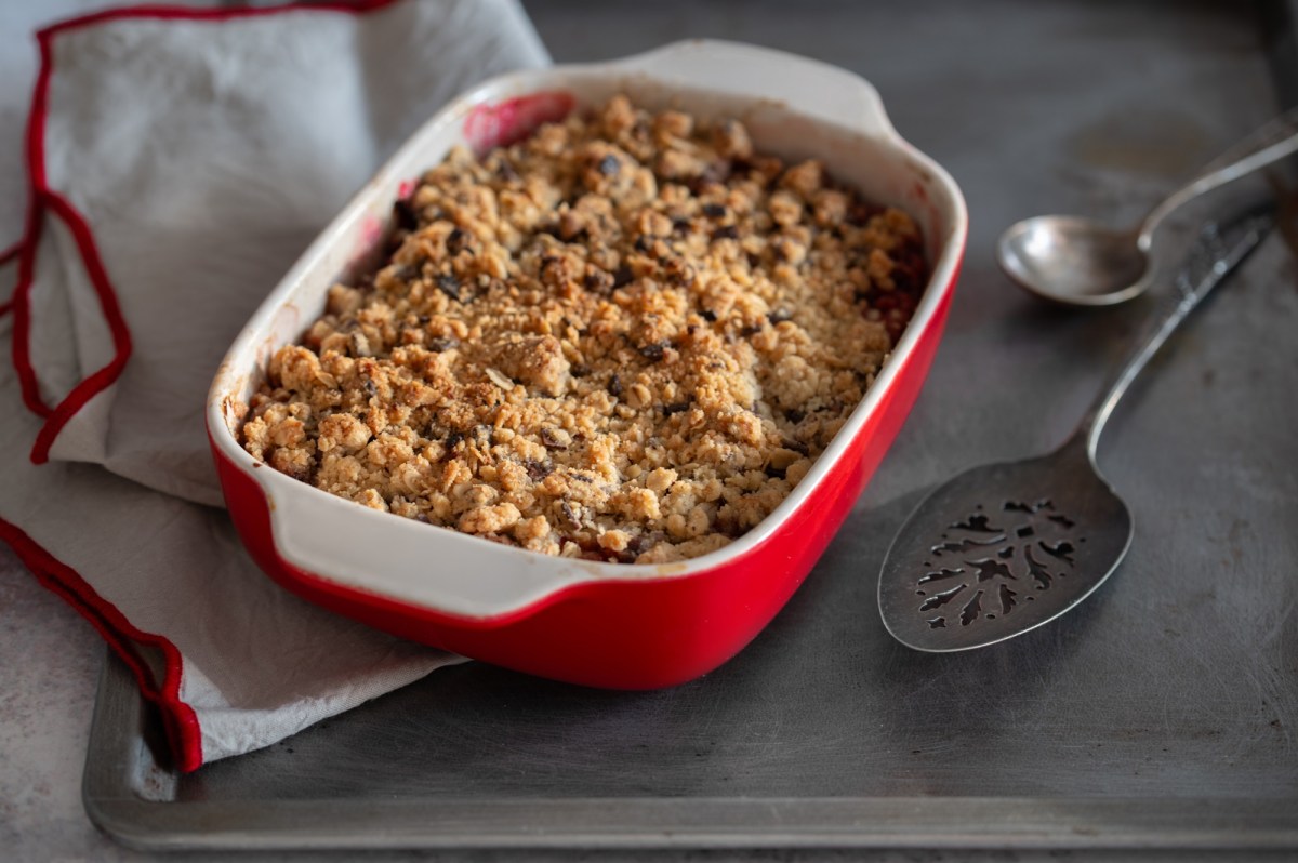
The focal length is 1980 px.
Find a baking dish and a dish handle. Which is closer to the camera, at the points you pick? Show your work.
Baking dish: at (591, 592), depth ≈ 55.6 cm
Dish handle: at (770, 80), depth ≈ 72.4 cm
Depths: 55.6 < 72.4
Closer: baking dish
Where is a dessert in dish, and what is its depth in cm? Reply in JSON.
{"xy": [598, 340], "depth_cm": 64.5}
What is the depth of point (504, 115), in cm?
73.2
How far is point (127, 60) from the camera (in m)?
0.767
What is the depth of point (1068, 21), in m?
0.917
